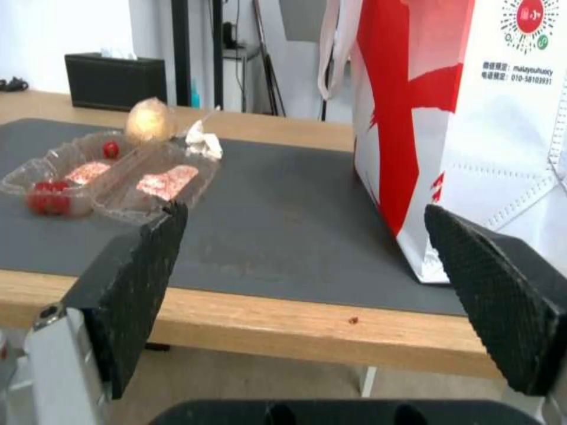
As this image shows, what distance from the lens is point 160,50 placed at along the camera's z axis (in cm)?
97.3

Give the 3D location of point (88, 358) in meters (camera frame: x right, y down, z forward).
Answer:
(-0.047, 0.026, 0.068)

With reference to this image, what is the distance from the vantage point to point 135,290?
0.279 feet

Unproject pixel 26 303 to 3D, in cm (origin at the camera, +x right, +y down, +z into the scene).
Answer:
(-22.7, 6.2, 25.2)

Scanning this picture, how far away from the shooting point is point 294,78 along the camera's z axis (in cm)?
297.4

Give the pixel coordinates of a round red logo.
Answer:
(530, 16)

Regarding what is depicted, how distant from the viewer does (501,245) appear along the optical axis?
8.9 cm

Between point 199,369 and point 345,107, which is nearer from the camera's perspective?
point 199,369

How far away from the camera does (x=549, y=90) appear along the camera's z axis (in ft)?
0.822

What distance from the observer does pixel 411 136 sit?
29.1cm

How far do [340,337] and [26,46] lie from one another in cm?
106.7

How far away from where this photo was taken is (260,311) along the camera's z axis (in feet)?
0.879

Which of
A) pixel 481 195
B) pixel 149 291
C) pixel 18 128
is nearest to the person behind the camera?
pixel 149 291

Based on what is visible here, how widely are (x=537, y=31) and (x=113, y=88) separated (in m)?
0.819

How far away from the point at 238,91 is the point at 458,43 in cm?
181.4

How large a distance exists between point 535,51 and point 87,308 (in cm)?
33.6

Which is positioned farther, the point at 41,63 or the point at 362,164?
the point at 41,63

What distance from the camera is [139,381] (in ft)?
3.605
